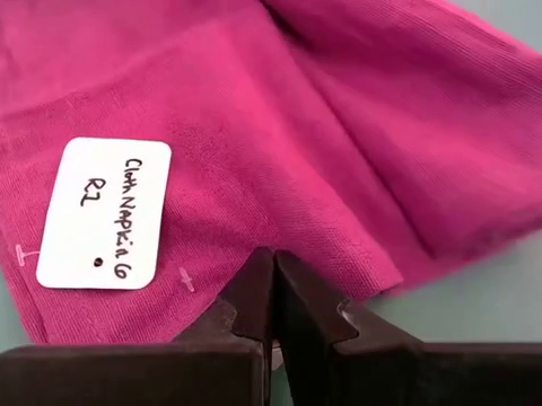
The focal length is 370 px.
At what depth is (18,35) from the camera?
0.460 feet

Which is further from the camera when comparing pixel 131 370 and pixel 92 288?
pixel 92 288

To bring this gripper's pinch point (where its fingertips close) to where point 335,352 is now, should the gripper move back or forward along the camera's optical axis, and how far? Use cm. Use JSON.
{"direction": "back", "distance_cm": 5.2}

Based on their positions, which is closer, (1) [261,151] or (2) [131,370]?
(2) [131,370]

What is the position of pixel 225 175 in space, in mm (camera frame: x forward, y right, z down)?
(120, -15, -9)

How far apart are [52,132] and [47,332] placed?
0.07m

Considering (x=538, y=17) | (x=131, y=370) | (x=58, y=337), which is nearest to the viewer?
(x=131, y=370)

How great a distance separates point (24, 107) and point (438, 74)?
14.6cm

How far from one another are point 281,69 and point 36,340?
0.12 meters

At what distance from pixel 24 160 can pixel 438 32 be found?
142 millimetres

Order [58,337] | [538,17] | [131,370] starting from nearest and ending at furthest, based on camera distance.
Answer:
[131,370] → [58,337] → [538,17]

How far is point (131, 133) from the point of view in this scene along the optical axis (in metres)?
0.13

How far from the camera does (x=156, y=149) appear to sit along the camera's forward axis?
12.3 cm

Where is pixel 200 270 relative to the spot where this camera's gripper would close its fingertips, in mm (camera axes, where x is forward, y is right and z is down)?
(1, -22, 1)

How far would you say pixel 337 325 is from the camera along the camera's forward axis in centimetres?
6.5

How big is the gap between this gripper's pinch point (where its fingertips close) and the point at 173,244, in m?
0.03

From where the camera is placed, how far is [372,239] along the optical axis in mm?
111

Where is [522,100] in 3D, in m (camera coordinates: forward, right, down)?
(0.115, 0.074, -0.030)

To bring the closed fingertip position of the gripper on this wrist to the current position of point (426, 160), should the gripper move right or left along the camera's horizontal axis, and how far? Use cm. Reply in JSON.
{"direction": "right", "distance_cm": 4.6}

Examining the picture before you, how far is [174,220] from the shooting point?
11.6 centimetres

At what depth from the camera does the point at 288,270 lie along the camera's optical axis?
9.1 cm

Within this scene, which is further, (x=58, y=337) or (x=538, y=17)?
(x=538, y=17)

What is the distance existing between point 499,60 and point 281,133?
6.7 centimetres

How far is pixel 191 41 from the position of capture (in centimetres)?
14.0

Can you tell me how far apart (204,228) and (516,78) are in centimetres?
10.3

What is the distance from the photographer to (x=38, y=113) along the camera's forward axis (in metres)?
0.13

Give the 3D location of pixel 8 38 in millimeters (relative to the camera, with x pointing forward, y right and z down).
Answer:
(140, -107, -67)
